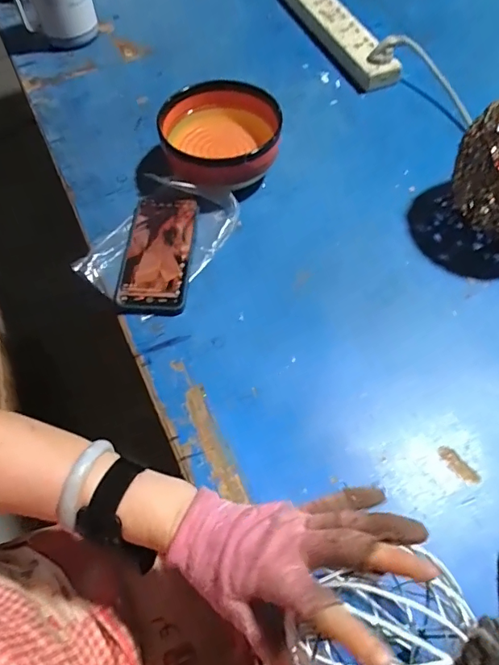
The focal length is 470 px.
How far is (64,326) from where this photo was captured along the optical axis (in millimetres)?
1405

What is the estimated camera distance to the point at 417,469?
42.6cm

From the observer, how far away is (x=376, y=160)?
2.419 feet

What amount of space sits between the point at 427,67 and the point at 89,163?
1.657 feet

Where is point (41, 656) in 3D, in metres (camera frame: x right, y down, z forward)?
(-0.160, 0.249, 0.348)

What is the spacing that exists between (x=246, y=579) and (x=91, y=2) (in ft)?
2.920

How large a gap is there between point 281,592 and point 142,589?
0.231m

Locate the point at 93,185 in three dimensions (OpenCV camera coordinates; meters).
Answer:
(-0.210, -0.196, 0.626)

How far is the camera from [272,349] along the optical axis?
0.494m

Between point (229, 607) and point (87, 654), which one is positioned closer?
point (229, 607)

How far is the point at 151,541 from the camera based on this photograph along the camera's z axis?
1.097 feet

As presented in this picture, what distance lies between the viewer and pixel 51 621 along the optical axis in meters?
0.401

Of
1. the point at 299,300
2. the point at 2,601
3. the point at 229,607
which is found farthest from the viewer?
the point at 299,300

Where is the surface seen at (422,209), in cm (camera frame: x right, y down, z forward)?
(21.0, -14.9, 58.6)

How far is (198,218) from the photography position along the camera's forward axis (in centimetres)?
58.0

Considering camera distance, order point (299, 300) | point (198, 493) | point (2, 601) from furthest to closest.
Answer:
point (299, 300) > point (2, 601) > point (198, 493)

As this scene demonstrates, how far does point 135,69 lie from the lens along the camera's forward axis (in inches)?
29.77

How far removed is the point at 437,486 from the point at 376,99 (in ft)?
1.839

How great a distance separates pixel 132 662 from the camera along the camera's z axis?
397 millimetres

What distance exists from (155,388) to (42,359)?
1.096m

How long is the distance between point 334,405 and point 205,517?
17.9cm

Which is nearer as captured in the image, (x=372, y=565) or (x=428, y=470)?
(x=372, y=565)

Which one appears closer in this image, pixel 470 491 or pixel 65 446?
pixel 65 446
